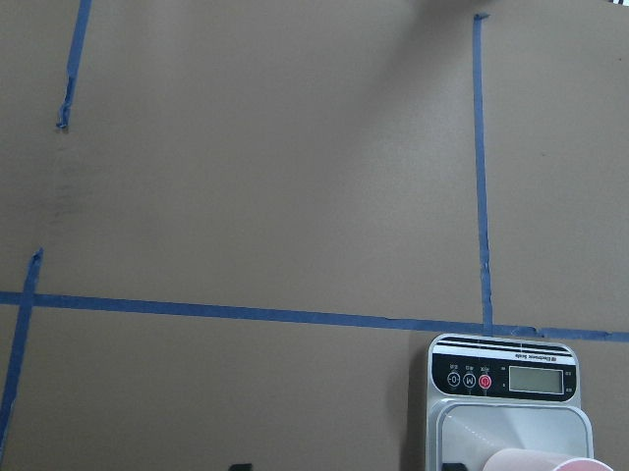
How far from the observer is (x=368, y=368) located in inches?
15.77

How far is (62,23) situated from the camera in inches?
16.36

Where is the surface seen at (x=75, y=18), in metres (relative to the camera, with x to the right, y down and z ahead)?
(-0.221, -0.203, 0.419)

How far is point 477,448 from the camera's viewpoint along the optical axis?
371 mm

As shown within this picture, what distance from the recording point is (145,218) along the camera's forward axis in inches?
15.46

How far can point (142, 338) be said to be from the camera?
1.221ft

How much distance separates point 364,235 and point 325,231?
0.120 feet

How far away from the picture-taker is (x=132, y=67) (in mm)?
419

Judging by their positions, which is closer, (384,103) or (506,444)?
(506,444)

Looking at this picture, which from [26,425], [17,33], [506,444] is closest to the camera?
[26,425]

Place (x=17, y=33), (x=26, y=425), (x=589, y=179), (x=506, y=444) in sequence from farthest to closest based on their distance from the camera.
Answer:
(x=589, y=179) → (x=17, y=33) → (x=506, y=444) → (x=26, y=425)

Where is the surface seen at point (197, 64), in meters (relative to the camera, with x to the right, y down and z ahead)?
(-0.111, -0.165, 0.431)

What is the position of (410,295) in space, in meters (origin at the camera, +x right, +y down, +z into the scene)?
(0.088, 0.053, 0.422)

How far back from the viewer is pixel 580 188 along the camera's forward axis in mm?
482

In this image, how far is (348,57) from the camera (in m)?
0.463

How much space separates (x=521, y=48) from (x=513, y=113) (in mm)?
82

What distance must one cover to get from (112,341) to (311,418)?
0.174 meters

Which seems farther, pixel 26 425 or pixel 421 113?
pixel 421 113

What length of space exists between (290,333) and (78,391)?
0.564ft

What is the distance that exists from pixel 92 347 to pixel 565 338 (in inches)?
16.80

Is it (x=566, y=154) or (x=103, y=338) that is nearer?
(x=103, y=338)

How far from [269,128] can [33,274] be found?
23.6 cm

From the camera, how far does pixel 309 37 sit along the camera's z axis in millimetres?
460
